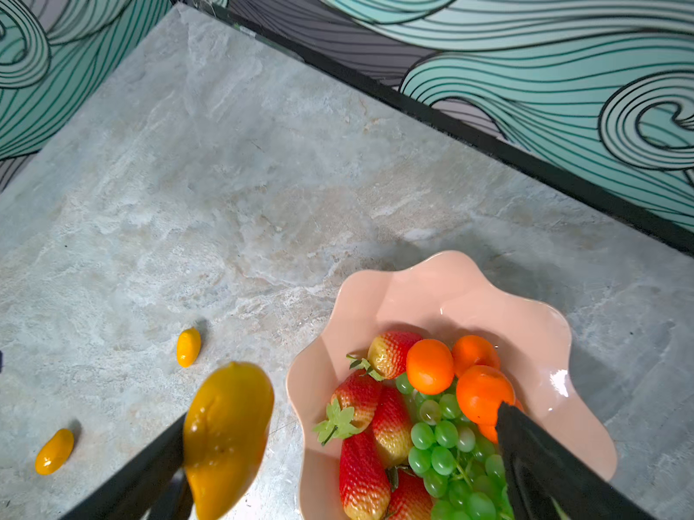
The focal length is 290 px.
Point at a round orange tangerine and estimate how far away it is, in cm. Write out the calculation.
Pixel: (429, 363)
Opposite edges: (406, 368), (453, 365)
Span in pixels = sqrt((453 - 406)**2 + (368 - 365)**2) = 47 px
Real span ~ 3.8 cm
Depth = focal length * real span / span in pixels = 290 * 3.8 / 47 = 23.4 cm
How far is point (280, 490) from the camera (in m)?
0.284
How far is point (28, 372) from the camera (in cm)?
34.1
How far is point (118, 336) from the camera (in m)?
0.341
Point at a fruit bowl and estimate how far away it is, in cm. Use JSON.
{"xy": [438, 298], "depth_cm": 28.6}
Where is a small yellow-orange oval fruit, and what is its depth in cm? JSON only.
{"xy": [53, 453], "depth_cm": 30.2}
